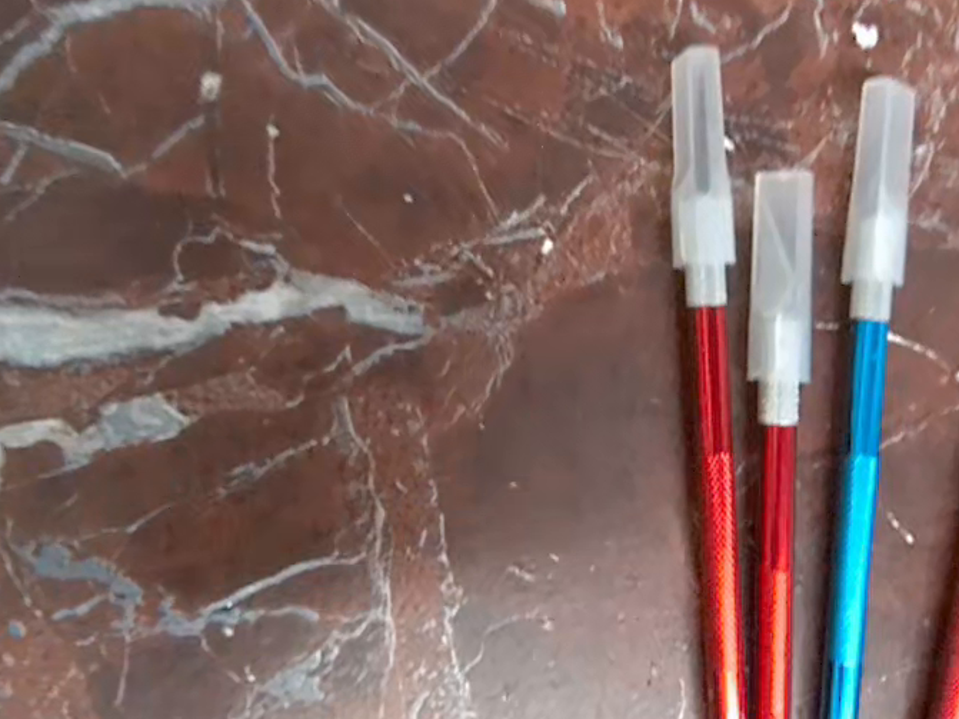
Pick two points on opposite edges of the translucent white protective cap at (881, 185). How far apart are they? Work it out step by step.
Actual size ≈ 4.7 cm
Endpoints: (868, 318), (892, 79)
Size in the image = √((892 − 868)² + (318 − 79)²) = 240 px
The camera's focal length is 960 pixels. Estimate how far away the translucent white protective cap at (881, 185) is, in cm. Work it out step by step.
Distance = focal length × actual size ÷ size in the image = 960 × 4.7 ÷ 240 = 18.8 cm
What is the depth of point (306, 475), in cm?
17.7
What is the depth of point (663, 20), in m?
0.200
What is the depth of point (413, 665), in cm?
18.0
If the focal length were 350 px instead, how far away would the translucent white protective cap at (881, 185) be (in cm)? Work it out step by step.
Distance = focal length × actual size ÷ size in the image = 350 × 4.7 ÷ 240 = 6.9 cm
